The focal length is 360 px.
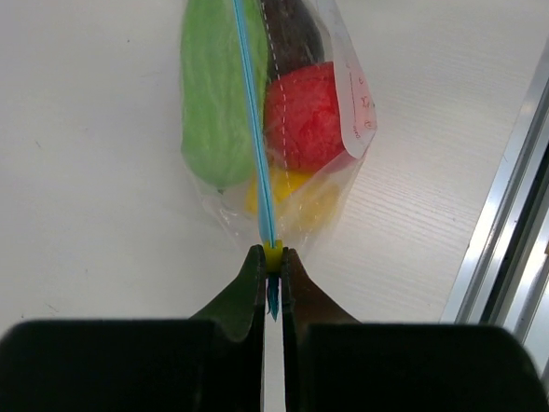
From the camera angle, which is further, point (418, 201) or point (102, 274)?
point (102, 274)

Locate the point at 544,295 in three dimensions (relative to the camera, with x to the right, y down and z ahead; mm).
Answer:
(211, 69, 274)

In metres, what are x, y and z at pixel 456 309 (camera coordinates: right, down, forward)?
(0.145, 0.082, 0.283)

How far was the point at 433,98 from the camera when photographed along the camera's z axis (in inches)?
11.70

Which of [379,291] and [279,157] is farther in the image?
[379,291]

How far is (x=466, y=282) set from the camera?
0.931 feet

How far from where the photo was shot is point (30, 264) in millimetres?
338

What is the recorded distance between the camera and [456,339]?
0.105 feet

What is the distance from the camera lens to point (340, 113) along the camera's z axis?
20.5cm

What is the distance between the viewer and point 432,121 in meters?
0.296

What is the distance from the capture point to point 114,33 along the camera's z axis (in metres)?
0.344

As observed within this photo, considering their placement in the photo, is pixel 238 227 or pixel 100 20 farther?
pixel 100 20

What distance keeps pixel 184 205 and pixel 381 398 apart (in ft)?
1.003

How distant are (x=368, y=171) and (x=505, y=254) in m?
0.127

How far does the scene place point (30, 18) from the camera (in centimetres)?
35.8

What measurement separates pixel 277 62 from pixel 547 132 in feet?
0.769

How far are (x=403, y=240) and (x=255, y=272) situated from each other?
0.212 m

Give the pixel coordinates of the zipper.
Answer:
[252, 105]
